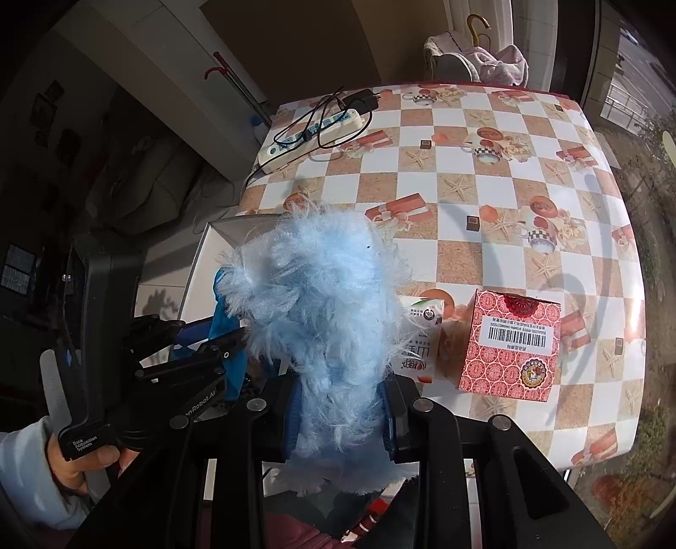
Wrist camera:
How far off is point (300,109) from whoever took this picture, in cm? That's 54.6 cm.
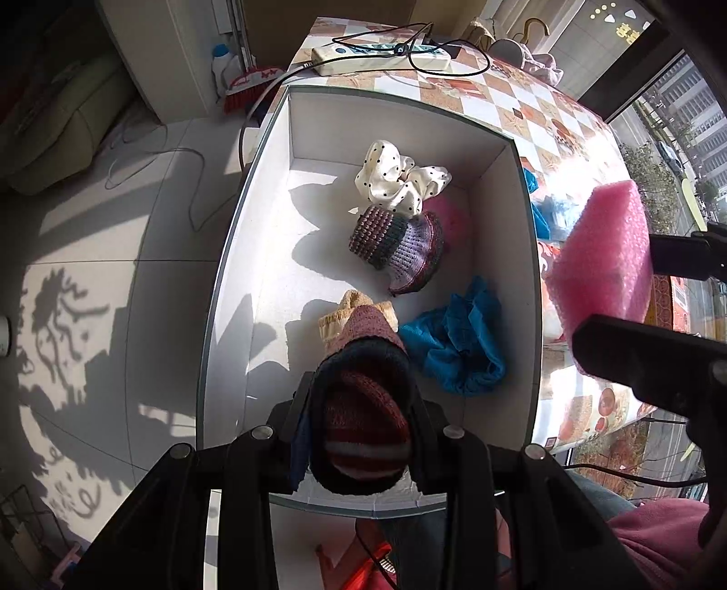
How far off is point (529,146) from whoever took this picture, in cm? That's 32.0 cm.
